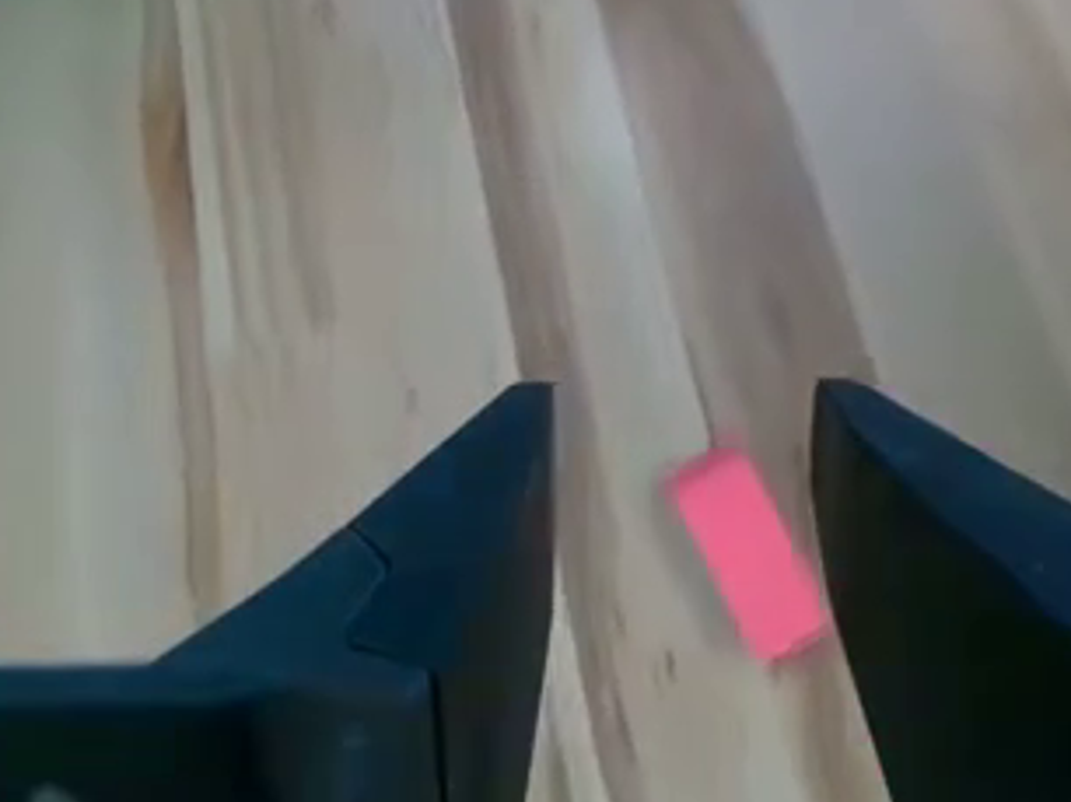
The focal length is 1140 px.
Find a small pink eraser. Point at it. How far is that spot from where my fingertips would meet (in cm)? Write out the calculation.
Where the fingertips would meet: at (702, 429), depth: about 10.9 cm
Small pink eraser: at (743, 555), depth: about 26.9 cm
Forward = object depth - fingertip depth = 26.9 - 10.9 = 16.0 cm
Right of the fingertips: about 2.5 cm
Down from the fingertips: about 5.7 cm
Distance = sqrt(forward^2 + right^2 + down^2) = sqrt(16.0^2 + 2.5^2 + 5.7^2) = 17.2 cm
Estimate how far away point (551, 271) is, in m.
0.309
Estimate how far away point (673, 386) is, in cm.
29.1
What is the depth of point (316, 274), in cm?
32.3
